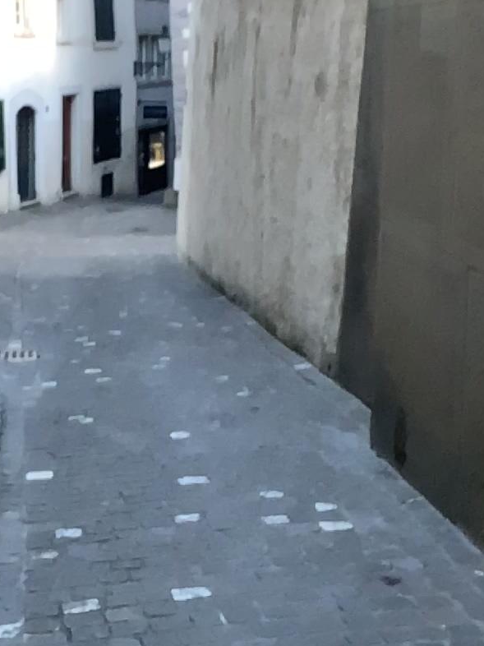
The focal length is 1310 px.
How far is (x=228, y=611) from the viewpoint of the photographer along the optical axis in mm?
3580

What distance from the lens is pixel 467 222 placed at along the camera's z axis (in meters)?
4.16

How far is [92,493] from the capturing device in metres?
4.72

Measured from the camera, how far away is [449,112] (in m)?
4.32

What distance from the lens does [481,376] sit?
410 centimetres

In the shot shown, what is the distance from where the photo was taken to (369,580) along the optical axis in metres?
3.81

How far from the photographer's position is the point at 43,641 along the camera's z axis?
3385mm
